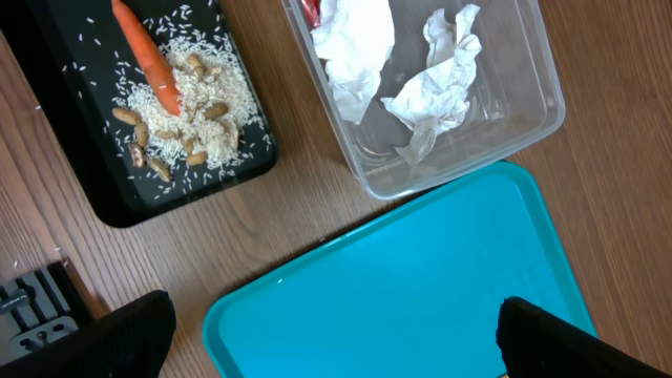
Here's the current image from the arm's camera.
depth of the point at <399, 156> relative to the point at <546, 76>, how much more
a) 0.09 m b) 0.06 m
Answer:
a) 0.09 m
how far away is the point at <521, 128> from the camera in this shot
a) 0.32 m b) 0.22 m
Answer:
a) 0.32 m
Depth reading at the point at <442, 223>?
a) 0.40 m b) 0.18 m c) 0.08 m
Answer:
a) 0.40 m
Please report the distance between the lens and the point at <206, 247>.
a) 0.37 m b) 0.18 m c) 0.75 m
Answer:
a) 0.37 m
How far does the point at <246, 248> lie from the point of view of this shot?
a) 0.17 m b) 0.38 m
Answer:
b) 0.38 m
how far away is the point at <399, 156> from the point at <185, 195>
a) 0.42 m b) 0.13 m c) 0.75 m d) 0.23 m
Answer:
d) 0.23 m
